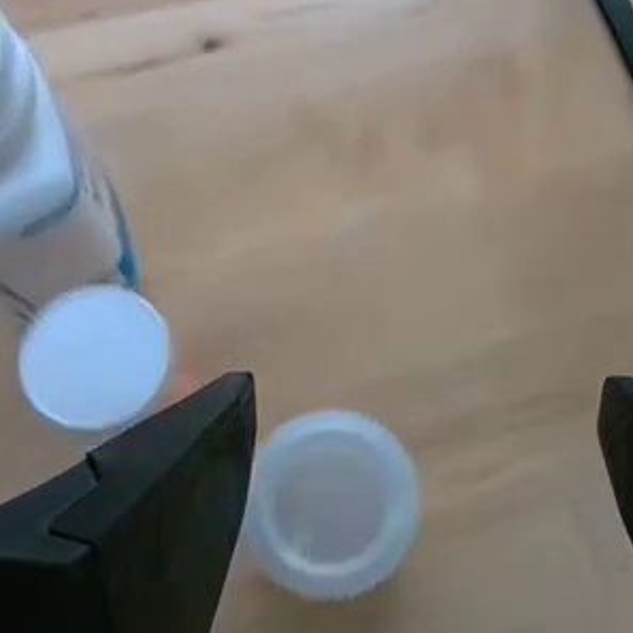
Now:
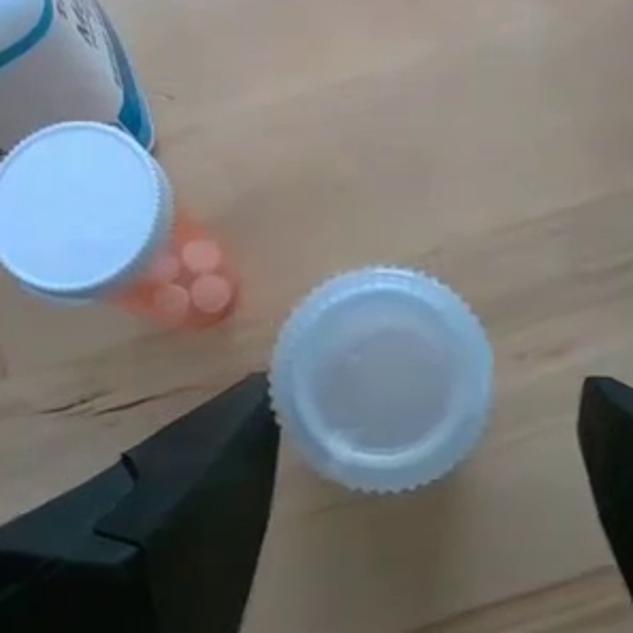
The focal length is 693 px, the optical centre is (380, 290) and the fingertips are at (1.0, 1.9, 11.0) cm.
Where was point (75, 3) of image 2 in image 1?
[92, 178]
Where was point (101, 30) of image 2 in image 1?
[106, 194]
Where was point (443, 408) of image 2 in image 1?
[378, 528]
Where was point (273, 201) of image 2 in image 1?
[245, 338]
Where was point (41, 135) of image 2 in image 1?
[72, 296]
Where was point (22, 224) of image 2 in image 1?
[53, 372]
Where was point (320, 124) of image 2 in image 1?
[286, 271]
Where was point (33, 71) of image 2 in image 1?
[57, 235]
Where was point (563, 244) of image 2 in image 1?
[489, 378]
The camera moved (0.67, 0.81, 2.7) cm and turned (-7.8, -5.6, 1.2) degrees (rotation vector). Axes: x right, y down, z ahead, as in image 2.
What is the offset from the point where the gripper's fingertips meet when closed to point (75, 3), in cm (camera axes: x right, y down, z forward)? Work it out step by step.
Same point in image 1: (92, 178)
Lens distortion: small
Without the rotation = (92, 178) rotated by (7.8, 5.6, -1.2) degrees = (158, 90)
Shift in y = 90 − 3 = 87 px
Pixels from centre = 90 − 290 = -200 px
Depth = (focal length × move down − pixels from centre × move ahead) ÷ shift = (693 × 0.81 − (-200) × 2.7) ÷ 87 = (561.33 − (-540)) ÷ 87 = 1101.33 ÷ 87 = 12.7 cm
Right of the camera = (x − centre x) × depth ÷ focal length = (75 − 380) × 12.7 ÷ 693 = -5.6 cm
Down from the camera = (y − centre y) × depth ÷ focal length = (3 − 290) × 12.7 ÷ 693 = -5.3 cm
From the fingertips = (right, down, depth) − fingertips = (-5.6, -5.3, 12.7) − (1.0, 1.9, 11.0) = (-6.6, -7.2, 1.7) cm
Between the fingers? no
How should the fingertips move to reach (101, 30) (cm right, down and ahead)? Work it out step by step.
Same point in image 1: (106, 194)
Lens distortion: small
Without the rotation = (106, 194) rotated by (7.8, 5.6, -1.2) degrees = (172, 105)
Shift in y = 105 − 30 = 75 px
Pixels from centre = 105 − 290 = -185 px
Depth = (focal length × move down − pixels from centre × move ahead) ÷ shift = (693 × 0.81 − (-185) × 2.7) ÷ 75 = (561.33 − (-499.5)) ÷ 75 = 1060.83 ÷ 75 = 14.1 cm
Right of the camera = (x − centre x) × depth ÷ focal length = (101 − 380) × 14.1 ÷ 693 = -5.7 cm
Down from the camera = (y − centre y) × depth ÷ focal length = (30 − 290) × 14.1 ÷ 693 = -5.3 cm
From the fingertips = (right, down, depth) − fingertips = (-5.7, -5.3, 14.1) − (1.0, 1.9, 11.0) = (-6.7, -7.2, 3.1) cm
Between the fingers? no
